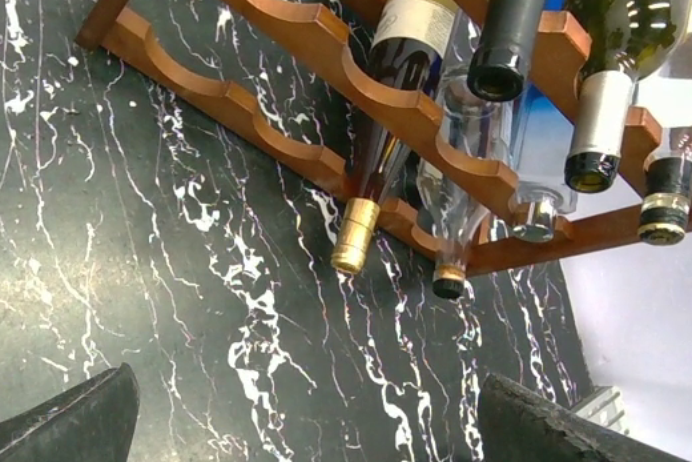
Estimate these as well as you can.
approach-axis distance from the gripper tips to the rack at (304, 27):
280 mm.
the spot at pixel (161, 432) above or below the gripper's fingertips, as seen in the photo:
Below.
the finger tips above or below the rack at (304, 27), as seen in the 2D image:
Below.
